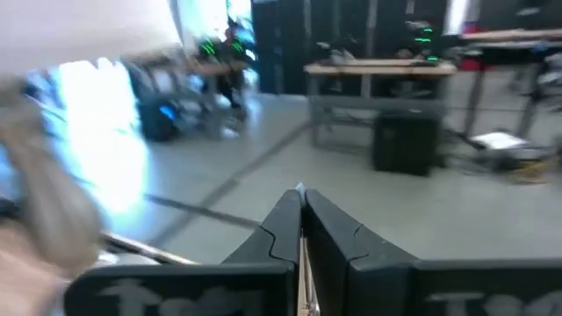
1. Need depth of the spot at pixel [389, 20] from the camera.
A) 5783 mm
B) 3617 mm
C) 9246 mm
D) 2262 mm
B)
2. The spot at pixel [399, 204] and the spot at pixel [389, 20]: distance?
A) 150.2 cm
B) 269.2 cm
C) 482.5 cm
B)
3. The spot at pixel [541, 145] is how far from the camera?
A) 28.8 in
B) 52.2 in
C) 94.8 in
C)
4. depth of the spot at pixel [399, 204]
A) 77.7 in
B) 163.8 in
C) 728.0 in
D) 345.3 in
A)
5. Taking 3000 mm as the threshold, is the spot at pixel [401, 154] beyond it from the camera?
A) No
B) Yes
A)
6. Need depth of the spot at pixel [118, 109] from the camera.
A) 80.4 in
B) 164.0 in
B)
